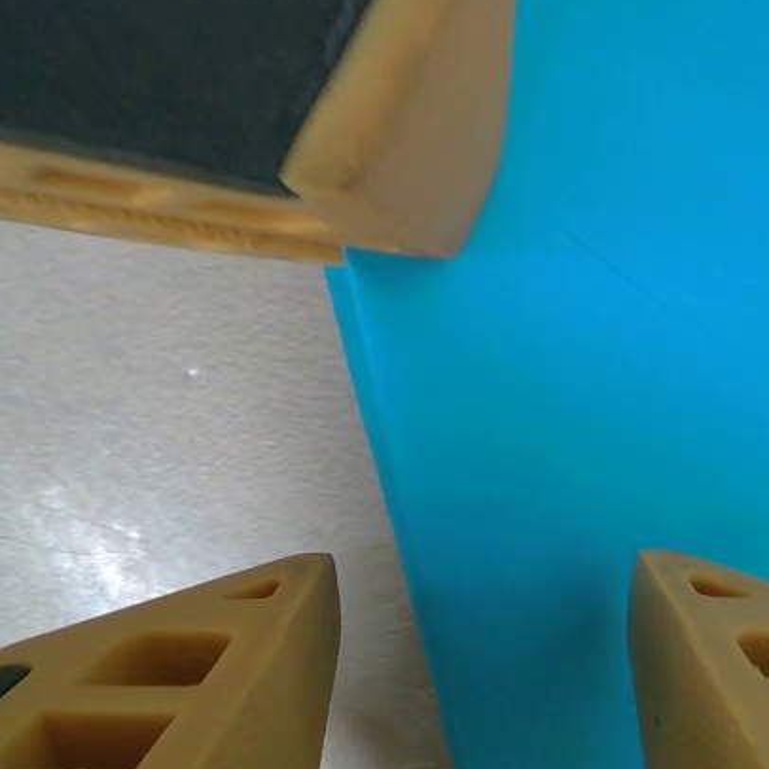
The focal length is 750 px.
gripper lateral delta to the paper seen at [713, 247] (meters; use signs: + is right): 0.03
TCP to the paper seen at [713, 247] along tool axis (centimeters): 4
